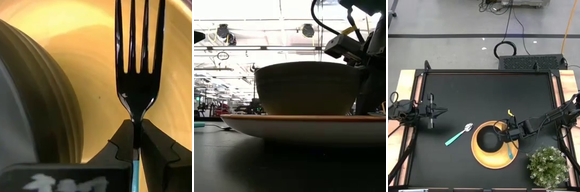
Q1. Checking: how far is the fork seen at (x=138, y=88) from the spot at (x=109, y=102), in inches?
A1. 1.5

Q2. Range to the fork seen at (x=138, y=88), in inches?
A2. 3.8

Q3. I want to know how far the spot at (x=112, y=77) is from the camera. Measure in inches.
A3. 5.0

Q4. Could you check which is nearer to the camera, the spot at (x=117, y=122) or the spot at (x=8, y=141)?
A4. spot at (x=117, y=122)

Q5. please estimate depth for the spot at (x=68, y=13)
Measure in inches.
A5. 5.3

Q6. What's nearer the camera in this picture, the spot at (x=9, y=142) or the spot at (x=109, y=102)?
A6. spot at (x=109, y=102)

